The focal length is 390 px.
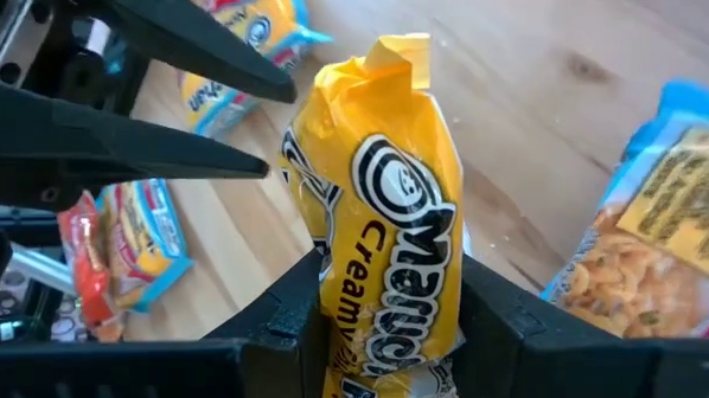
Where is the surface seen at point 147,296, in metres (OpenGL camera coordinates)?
(-0.198, -0.093, -0.366)

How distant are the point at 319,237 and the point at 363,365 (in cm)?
2.7

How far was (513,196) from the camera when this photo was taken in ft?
0.602

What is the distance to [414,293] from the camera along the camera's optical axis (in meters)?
0.070

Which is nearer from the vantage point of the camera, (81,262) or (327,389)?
(327,389)

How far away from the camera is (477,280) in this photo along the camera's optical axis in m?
0.082

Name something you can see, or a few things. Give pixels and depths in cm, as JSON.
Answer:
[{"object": "yellow Maruchan noodle packet", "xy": [385, 190], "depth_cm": 6.3}]

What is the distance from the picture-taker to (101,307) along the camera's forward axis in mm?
372

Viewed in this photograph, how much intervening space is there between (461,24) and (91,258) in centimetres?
38.8

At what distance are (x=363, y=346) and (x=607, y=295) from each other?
0.100 m

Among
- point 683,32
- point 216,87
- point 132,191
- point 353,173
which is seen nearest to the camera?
point 353,173

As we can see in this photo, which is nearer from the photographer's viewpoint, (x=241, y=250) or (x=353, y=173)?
(x=353, y=173)

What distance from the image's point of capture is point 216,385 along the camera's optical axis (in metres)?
0.035

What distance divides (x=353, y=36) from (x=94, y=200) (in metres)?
0.346

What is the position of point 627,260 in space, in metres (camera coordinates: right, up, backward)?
(0.091, -0.020, -0.128)

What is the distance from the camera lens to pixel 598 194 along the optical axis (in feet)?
0.533

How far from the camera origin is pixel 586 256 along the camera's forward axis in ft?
0.442

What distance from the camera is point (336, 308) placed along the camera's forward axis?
0.243 feet
